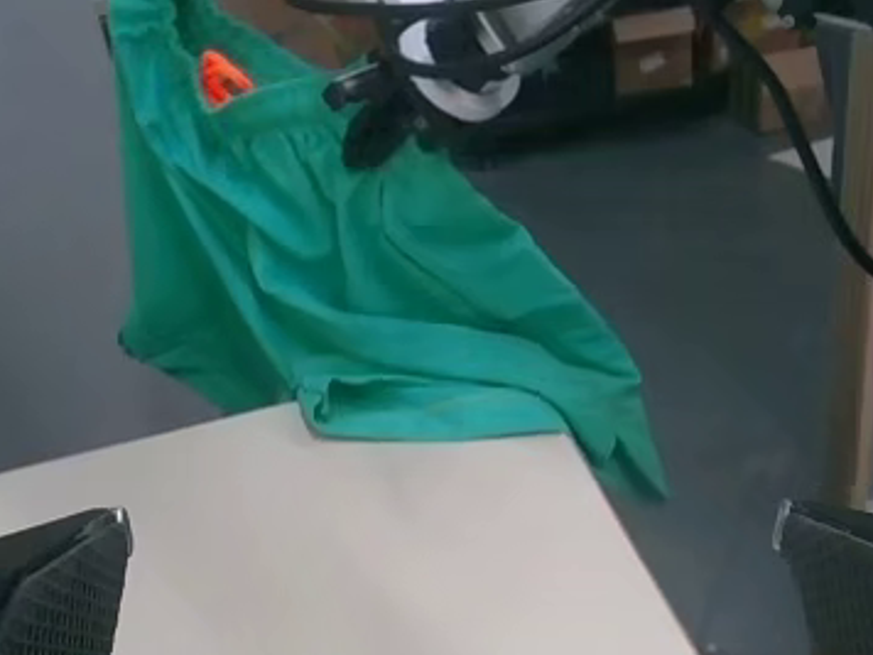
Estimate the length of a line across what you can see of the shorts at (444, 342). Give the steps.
Real size ≈ 40.2 cm
Edge pixels: (120, 132), (669, 489)
Apparent size = √((669 − 120)² + (489 − 132)²) = 655 px
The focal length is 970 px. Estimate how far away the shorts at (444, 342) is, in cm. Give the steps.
Distance = focal length × real size ÷ apparent size = 970 × 40.2 ÷ 655 = 59.5 cm
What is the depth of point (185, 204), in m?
0.588
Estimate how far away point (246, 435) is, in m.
0.590
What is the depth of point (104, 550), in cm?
9.8
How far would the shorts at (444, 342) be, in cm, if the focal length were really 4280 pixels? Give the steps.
Distance = focal length × real size ÷ apparent size = 4280 × 40.2 ÷ 655 = 262.7 cm
